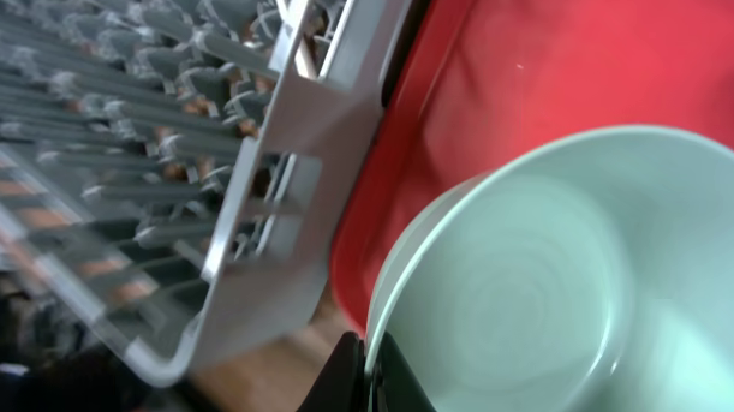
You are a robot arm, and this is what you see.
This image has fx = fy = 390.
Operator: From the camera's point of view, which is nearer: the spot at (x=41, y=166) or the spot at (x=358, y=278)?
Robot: spot at (x=358, y=278)
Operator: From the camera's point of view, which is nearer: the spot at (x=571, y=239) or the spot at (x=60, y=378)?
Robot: spot at (x=571, y=239)
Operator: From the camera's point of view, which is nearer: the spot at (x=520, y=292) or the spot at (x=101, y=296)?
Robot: spot at (x=520, y=292)
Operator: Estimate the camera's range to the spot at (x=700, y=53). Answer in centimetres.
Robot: 17.4
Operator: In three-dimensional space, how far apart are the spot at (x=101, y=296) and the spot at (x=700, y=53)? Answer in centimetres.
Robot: 32.9
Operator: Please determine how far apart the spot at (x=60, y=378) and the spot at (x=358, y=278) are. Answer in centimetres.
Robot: 23.6
